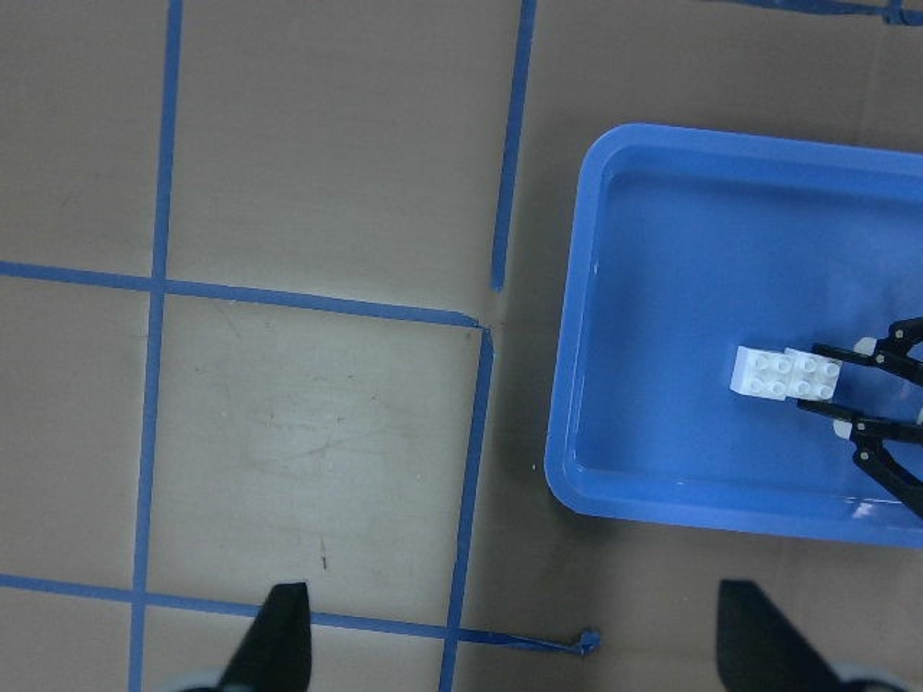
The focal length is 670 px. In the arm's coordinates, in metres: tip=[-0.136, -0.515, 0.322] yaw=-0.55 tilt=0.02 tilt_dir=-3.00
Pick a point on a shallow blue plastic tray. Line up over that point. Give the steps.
Shallow blue plastic tray: at (718, 241)
Going straight down, the gripper lands at: (488, 374)
Offset right in the image ≈ 0.164 m
Offset up in the image ≈ 0.095 m
Image right, in the arm's axes = (cos(yaw), sin(yaw)) = (cos(-0.55), sin(-0.55)) = (0.853, -0.523)
Image up, in the arm's axes = (-sin(yaw), cos(yaw)) = (0.523, 0.853)
Move = offset right · image right + offset up · image up = 0.164 · (0.853, -0.523) + 0.095 · (0.523, 0.853) = (0.190, -0.005) m
Target = tip + move = (-0.136, -0.515) + (0.190, -0.005) = (0.054, -0.520) m
Distance to move = √(0.190² + (-0.005)²) = 0.190 m
Lined up to begin with (within 0.02 m)? 0.190 ≥ 0.02, so no
